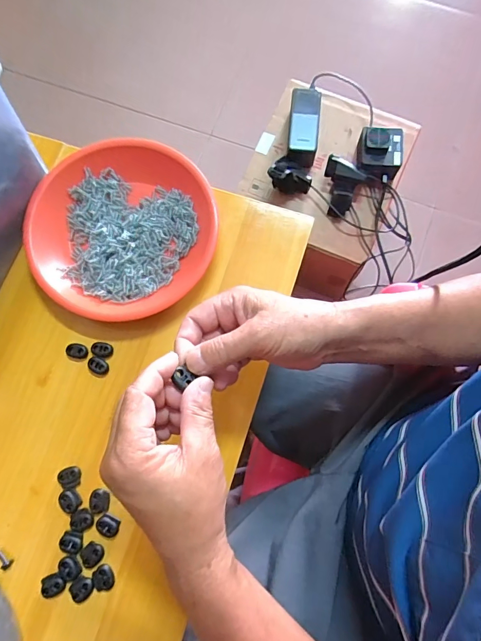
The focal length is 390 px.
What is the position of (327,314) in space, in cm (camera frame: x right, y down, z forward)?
(6.8, -0.5, 30.6)

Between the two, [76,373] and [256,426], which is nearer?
[76,373]

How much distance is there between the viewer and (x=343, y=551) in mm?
411

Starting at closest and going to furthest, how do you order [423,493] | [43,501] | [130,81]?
1. [423,493]
2. [43,501]
3. [130,81]

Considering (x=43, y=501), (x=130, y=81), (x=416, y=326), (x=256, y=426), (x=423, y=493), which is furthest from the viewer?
(x=130, y=81)

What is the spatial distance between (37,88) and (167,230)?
3.469 feet

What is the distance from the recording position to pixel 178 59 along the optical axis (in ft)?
5.391

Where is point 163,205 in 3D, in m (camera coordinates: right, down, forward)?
(-0.082, -0.122, 0.423)

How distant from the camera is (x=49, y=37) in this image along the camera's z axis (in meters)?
1.519

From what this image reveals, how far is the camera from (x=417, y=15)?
45.50 inches

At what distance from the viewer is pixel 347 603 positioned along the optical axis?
1.303 feet

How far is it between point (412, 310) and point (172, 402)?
21.1 cm

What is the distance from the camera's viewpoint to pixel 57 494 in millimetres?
375

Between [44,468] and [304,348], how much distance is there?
286 millimetres

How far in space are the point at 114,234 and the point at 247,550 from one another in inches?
15.26

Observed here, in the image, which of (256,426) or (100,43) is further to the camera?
(100,43)

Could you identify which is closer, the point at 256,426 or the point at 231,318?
the point at 231,318

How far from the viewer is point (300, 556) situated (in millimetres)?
413

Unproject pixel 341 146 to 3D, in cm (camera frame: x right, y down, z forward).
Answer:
(19.6, -33.3, 75.5)

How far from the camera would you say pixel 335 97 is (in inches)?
30.73

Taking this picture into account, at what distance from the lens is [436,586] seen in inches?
10.30

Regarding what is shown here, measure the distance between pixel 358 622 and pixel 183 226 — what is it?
1.485 feet

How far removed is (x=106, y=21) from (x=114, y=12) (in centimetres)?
4.8
